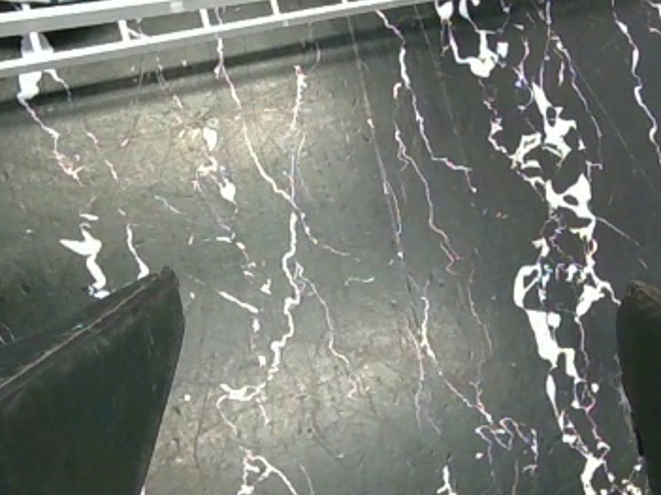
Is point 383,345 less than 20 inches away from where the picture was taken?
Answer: Yes
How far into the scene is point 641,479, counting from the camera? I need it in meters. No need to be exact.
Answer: 0.37 meters
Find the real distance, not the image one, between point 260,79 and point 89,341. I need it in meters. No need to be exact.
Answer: 0.21 meters
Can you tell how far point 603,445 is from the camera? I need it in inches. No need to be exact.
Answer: 14 inches
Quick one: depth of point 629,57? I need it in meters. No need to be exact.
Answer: 0.37 meters
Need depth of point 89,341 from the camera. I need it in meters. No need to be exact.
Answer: 0.11 meters
